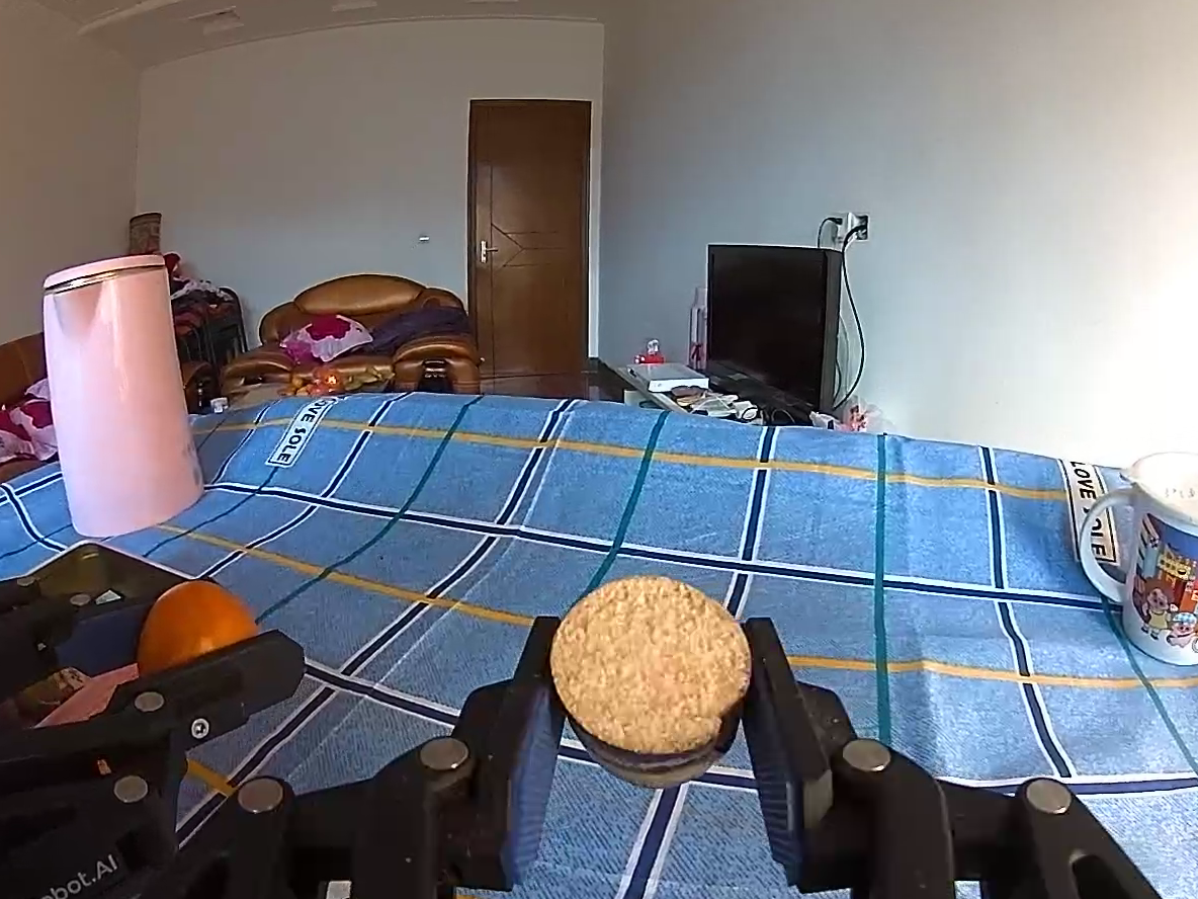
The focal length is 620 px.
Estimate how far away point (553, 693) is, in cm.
9.8
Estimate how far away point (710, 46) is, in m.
2.26
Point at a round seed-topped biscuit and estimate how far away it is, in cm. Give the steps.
Location: (649, 658)
Edge pixels: (552, 641), (737, 713)
Size in pixels = √((737 − 552)² + (713 − 641)²) = 199 px
Real size ≈ 3.3 cm
Depth = focal length × real size ÷ size in pixels = 620 × 3.3 ÷ 199 = 10.3 cm
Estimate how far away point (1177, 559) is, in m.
0.23
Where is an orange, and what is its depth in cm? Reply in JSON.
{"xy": [191, 623], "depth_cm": 12.0}
